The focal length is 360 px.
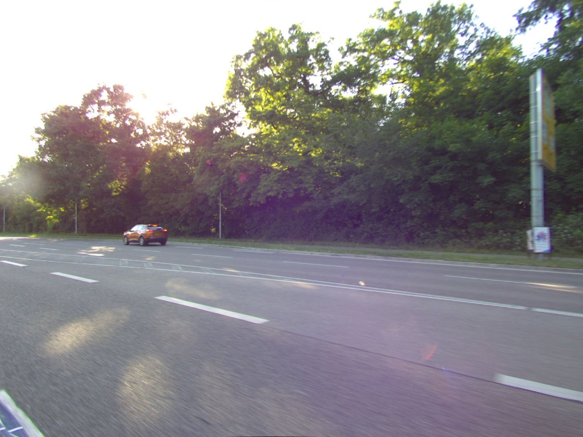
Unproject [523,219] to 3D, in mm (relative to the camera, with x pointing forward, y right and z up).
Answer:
(18173, 11208, -51)

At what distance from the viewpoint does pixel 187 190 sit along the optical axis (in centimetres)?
3951

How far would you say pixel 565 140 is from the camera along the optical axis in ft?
55.7

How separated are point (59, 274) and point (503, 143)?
73.6ft

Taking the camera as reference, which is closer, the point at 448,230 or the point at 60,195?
the point at 448,230

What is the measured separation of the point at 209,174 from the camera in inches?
1278

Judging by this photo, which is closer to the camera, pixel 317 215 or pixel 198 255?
pixel 198 255

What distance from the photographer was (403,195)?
21.5 meters

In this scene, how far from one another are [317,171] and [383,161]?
555cm

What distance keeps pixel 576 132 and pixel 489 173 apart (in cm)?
363

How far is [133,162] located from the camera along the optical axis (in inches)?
1529

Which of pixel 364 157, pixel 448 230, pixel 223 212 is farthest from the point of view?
pixel 223 212

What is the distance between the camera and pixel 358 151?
24609 millimetres

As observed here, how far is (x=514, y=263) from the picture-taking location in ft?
40.9

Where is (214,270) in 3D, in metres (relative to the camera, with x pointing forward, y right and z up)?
(12.01, -2.59, -1.68)

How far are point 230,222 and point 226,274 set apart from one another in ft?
83.4

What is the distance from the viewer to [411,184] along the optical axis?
22.1 m

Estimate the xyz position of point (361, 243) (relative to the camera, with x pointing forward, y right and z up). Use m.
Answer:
(22.88, 4.31, -1.53)

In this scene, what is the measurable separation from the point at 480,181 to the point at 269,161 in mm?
12679

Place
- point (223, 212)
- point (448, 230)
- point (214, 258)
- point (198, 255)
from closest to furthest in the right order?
point (214, 258) < point (198, 255) < point (448, 230) < point (223, 212)

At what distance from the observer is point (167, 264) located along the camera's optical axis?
1405 centimetres

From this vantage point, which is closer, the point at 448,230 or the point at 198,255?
the point at 198,255

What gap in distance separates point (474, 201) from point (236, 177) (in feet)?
48.5
